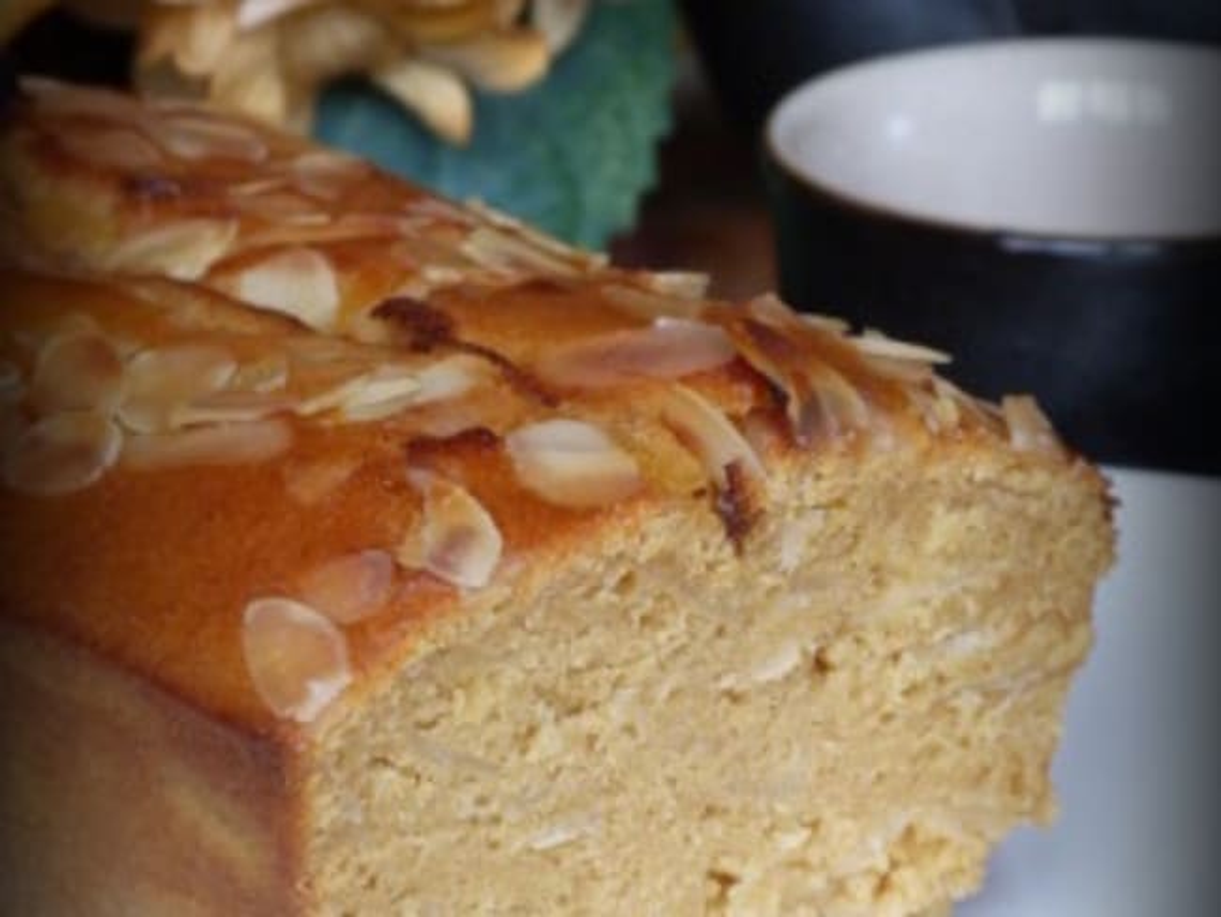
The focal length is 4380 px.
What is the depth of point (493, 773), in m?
0.410
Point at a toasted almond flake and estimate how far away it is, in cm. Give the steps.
Position in the image: (637, 354)
Endpoints: (536, 369), (729, 342)
Size in pixels = sqrt((729 - 536)**2 + (369 - 342)**2) = 195 px
Physical size ~ 1.9 cm
Distance from the camera = focal length * physical size / size in pixels = 4380 * 1.9 / 195 = 42.7 cm
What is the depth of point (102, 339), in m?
0.434
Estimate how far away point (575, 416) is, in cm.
41.7
